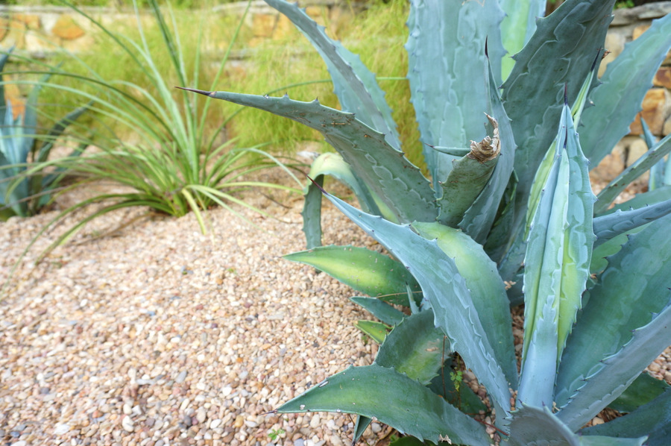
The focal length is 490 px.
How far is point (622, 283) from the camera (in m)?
0.93
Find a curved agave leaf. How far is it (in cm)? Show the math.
Pixel: (556, 266)
Edge pixels: (536, 405), (569, 110)
Apparent span = sqrt((569 - 536)^2 + (405 - 110)^2) = 297 px
Real span ≈ 52.1 cm
Distance = focal length * real span / apparent span = 490 * 52.1 / 297 = 86.0 cm
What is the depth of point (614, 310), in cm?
92.2
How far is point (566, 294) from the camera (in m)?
0.86
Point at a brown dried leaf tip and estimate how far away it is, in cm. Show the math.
Pixel: (486, 145)
Edge pixels: (479, 161), (497, 121)
Apparent span = sqrt((497 - 479)^2 + (161 - 121)^2) = 44 px
Real span ≈ 7.8 cm
Distance = focal length * real span / apparent span = 490 * 7.8 / 44 = 86.9 cm
